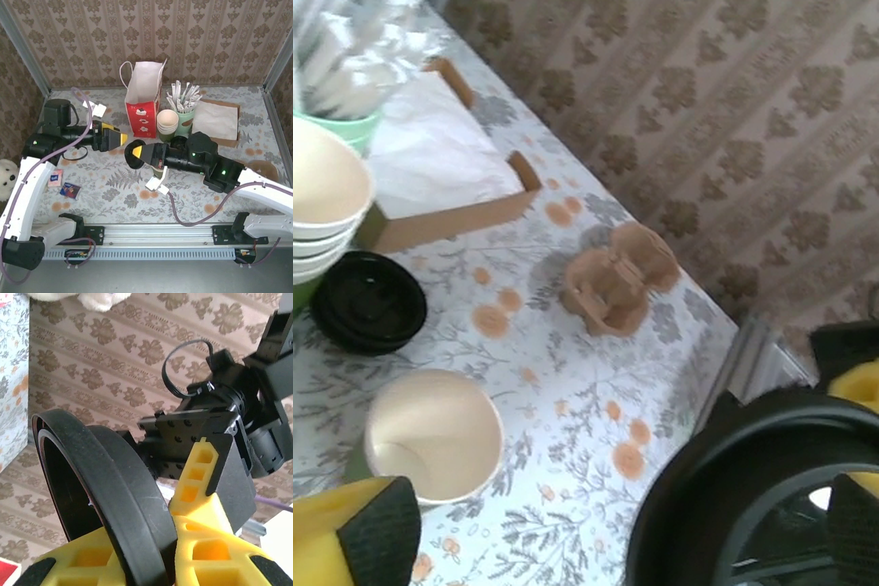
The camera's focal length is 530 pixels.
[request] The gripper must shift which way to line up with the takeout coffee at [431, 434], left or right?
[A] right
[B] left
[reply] B
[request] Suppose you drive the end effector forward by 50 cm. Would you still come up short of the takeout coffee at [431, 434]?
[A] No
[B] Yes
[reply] A
